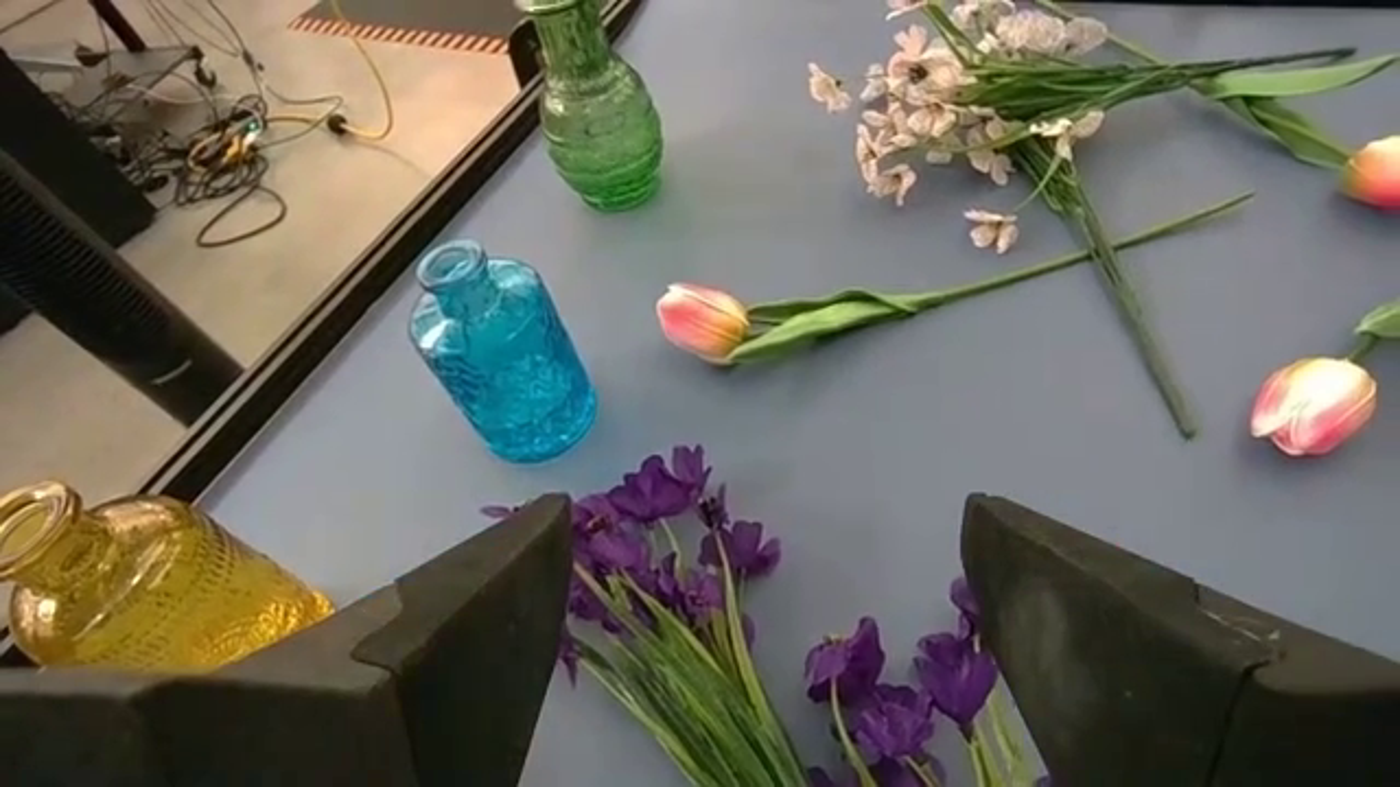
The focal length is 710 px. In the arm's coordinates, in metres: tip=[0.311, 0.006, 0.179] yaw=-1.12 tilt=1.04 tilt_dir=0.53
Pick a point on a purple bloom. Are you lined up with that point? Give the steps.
Purple bloom: pixel (843, 659)
Spot straight below the gripper: (803, 762)
Offset right in the picture ≈ 0.016 m
Offset up in the picture ≈ 0.028 m
Picture right, in the arm's axes = (cos(yaw), sin(yaw)) = (cos(-1.12), sin(-1.12)) = (0.436, -0.900)
Picture up, in the arm's axes = (-sin(yaw), cos(yaw)) = (0.900, 0.436)
Move = offset right * picture right + offset up * picture up = 0.016 * (0.436, -0.900) + 0.028 * (0.900, 0.436) = (0.032, -0.002) m
New position = tip + move = (0.311, 0.006) + (0.032, -0.002) = (0.343, 0.004) m
Distance to move = sqrt(0.032^2 + (-0.002)^2) = 0.032 m
Lined up (within 0.02 m)? 0.032 >= 0.02, so no
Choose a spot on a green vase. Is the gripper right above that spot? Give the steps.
Green vase: pixel (600, 121)
Spot straight below the gripper: (803, 762)
Offset right in the picture ≈ -0.090 m
Offset up in the picture ≈ 0.344 m
Picture right, in the arm's axes = (cos(yaw), sin(yaw)) = (cos(-1.12), sin(-1.12)) = (0.436, -0.900)
Picture up, in the arm's axes = (-sin(yaw), cos(yaw)) = (0.900, 0.436)
Move = offset right * picture right + offset up * picture up = -0.090 * (0.436, -0.900) + 0.344 * (0.900, 0.436) = (0.270, 0.231) m
New position = tip + move = (0.311, 0.006) + (0.270, 0.231) = (0.581, 0.237) m
Distance to move = sqrt(0.270^2 + 0.231^2) = 0.355 m
Lined up (within 0.02 m)? 0.355 >= 0.02, so no
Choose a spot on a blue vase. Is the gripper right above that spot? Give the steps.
Blue vase: pixel (488, 331)
Spot straight below the gripper: (803, 762)
Offset right in the picture ≈ -0.119 m
Offset up in the picture ≈ 0.161 m
Picture right, in the arm's axes = (cos(yaw), sin(yaw)) = (cos(-1.12), sin(-1.12)) = (0.436, -0.900)
Picture up, in the arm's axes = (-sin(yaw), cos(yaw)) = (0.900, 0.436)
Move = offset right * picture right + offset up * picture up = -0.119 * (0.436, -0.900) + 0.161 * (0.900, 0.436) = (0.093, 0.177) m
New position = tip + move = (0.311, 0.006) + (0.093, 0.177) = (0.404, 0.183) m
Distance to move = sqrt(0.093^2 + 0.177^2) = 0.200 m
Lined up (within 0.02 m)? 0.200 >= 0.02, so no
